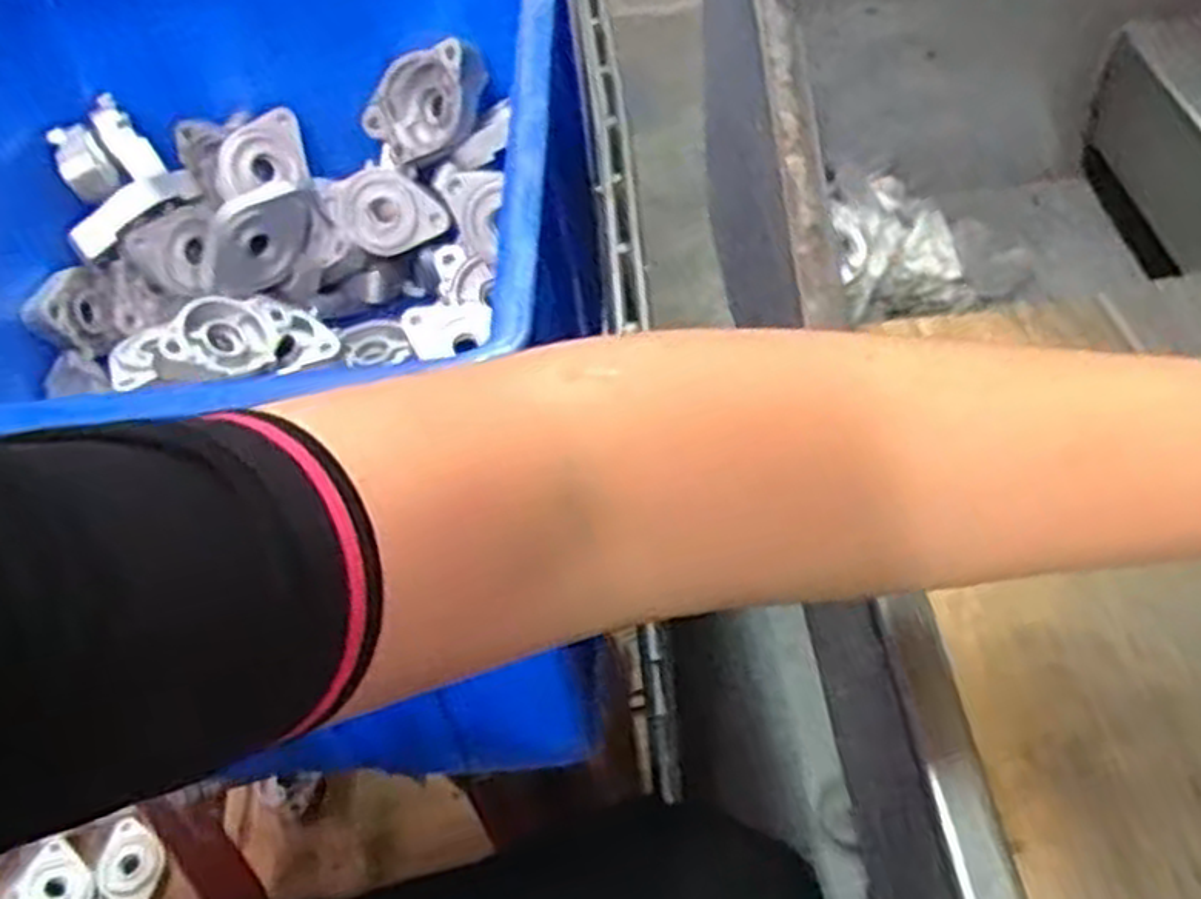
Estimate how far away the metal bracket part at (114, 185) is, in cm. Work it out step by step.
Edges: (49, 130), (119, 241)
Physical size ≈ 9.3 cm
Apparent size = sqrt((119 - 49)^2 + (241 - 130)^2) = 131 px
Focal length ≈ 1120 px
Distance = focal length * physical size / apparent size = 1120 * 9.3 / 131 = 79.5 cm
